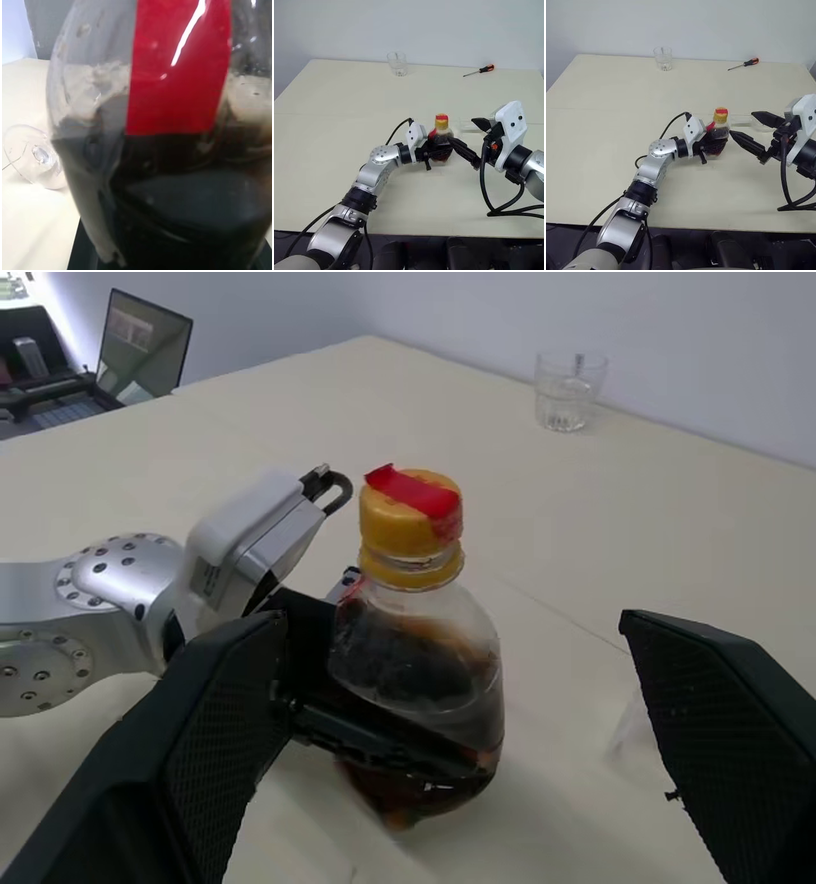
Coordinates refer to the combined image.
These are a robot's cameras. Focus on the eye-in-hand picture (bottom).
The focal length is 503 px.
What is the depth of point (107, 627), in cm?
23.3
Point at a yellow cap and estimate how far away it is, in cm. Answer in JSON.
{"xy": [409, 528], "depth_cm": 12.7}
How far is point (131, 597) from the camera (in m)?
0.229
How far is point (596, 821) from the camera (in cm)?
27.1
